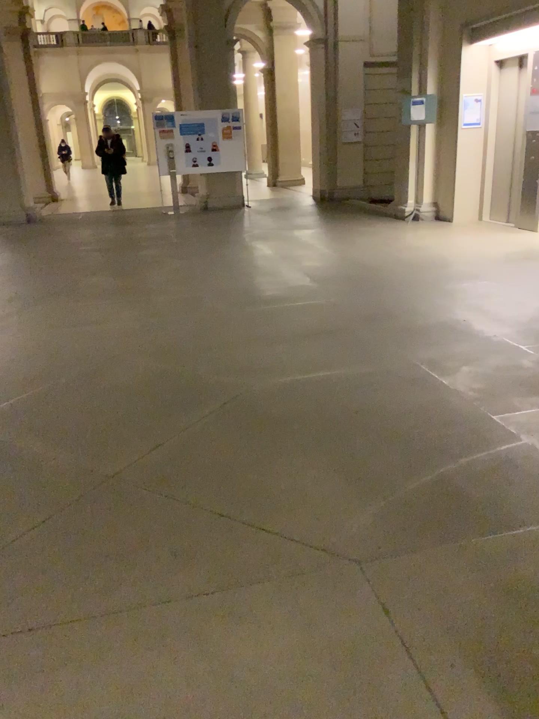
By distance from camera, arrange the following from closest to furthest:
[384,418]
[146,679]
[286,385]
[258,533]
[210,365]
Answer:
[146,679] < [258,533] < [384,418] < [286,385] < [210,365]

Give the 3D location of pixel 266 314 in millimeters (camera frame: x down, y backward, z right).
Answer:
(-299, -4801, -13)

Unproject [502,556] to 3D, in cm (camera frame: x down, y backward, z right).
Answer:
(68, -197, 78)

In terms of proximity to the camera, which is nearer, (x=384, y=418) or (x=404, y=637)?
(x=404, y=637)

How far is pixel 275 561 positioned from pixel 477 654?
0.68m

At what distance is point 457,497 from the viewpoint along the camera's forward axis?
2.30m

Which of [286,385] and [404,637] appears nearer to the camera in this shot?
[404,637]

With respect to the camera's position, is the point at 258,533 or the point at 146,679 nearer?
the point at 146,679

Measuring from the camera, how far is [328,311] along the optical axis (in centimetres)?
479

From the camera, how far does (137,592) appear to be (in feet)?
6.23

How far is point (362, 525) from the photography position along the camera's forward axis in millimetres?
2166

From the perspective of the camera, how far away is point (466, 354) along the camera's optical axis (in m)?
3.74

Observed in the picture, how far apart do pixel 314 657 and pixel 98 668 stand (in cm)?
59

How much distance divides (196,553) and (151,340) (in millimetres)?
2469

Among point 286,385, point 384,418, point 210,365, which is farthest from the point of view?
point 210,365

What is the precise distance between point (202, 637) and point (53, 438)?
1560 mm

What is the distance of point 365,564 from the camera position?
6.47 ft

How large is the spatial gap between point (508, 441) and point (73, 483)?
1.93 meters

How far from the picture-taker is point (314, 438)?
9.25ft

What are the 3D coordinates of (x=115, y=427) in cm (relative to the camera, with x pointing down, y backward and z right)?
(38, -303, -78)

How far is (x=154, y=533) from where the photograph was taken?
219 centimetres

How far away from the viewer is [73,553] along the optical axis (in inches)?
82.8

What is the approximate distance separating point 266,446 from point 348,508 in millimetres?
610
